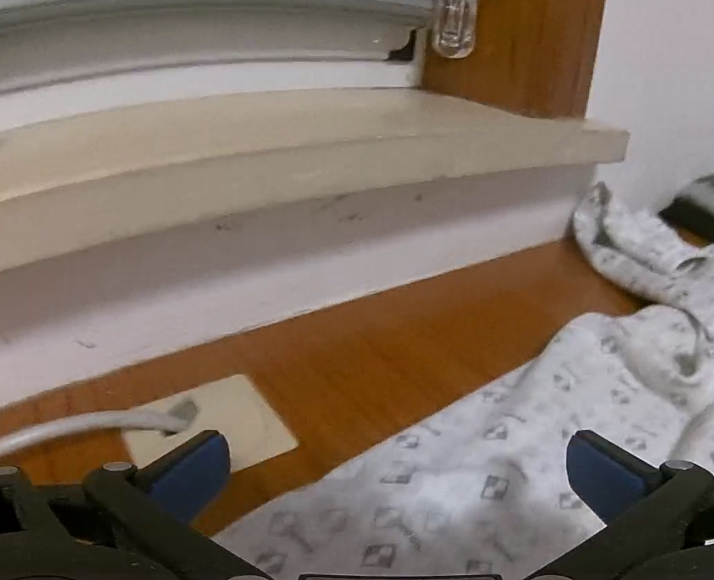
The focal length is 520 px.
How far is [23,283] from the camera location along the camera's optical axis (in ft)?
0.669

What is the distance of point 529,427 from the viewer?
217 millimetres

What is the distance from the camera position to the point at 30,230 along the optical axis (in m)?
0.161

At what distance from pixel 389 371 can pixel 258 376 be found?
0.221ft

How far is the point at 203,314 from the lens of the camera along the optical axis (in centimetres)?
27.2

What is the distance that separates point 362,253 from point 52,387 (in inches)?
7.72

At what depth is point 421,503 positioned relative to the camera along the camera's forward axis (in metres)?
0.178

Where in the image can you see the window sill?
(221, 146)

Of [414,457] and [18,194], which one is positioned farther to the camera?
[414,457]

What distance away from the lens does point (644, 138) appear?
477 mm

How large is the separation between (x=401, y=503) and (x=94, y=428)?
138mm

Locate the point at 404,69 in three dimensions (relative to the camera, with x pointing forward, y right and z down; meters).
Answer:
(0.389, 0.035, -0.176)

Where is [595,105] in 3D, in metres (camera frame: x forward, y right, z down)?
(0.399, 0.203, -0.163)

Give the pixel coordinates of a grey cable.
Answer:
(6, 446)

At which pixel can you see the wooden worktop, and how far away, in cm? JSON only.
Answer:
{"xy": [387, 349], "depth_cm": 28.4}

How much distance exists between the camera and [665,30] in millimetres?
421

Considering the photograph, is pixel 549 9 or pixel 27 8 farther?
pixel 549 9

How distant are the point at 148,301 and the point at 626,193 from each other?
47.9cm

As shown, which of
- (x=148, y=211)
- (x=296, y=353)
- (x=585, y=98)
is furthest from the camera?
(x=585, y=98)

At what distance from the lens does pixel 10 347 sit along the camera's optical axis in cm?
21.0

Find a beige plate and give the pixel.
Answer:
[221,425]
